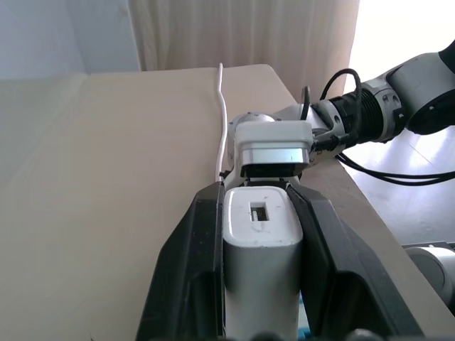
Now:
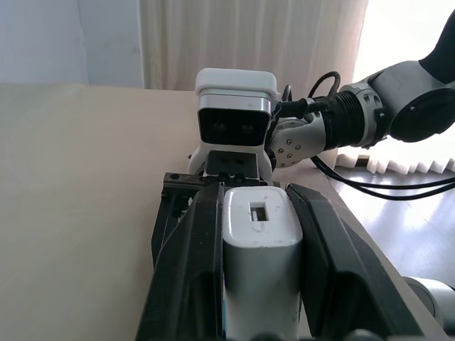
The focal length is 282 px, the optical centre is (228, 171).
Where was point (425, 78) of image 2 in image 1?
[445, 76]
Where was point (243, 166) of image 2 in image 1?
hidden
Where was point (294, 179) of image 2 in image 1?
[315, 173]
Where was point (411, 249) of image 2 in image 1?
[414, 193]
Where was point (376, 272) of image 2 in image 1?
on the gripper
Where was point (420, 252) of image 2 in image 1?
[423, 195]
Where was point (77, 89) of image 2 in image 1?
[81, 82]
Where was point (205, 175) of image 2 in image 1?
hidden
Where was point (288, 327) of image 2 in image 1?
on the gripper
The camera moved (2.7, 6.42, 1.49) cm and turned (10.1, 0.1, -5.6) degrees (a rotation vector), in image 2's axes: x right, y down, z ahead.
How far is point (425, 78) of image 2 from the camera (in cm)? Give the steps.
Match in image 1: (445, 76)
Lens distortion: small
With the camera's turn undone = (445, 76) rotated by (-10.1, -0.1, 5.6) degrees = (442, 149)
Disparity in y = 149 - 78 = 71 px
Pixels from centre = 149 - 171 = -22 px
Depth = (focal length * move down - pixels from centre * move ahead) / disparity = (282 * 6.42 - (-22) * 1.49) / 71 = (1810.44 - (-32.78)) / 71 = 1843.22 / 71 = 26.0 cm
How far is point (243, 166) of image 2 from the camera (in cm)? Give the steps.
Match in image 1: hidden, so can't triangulate
Estimated depth ≈ 18.6 cm
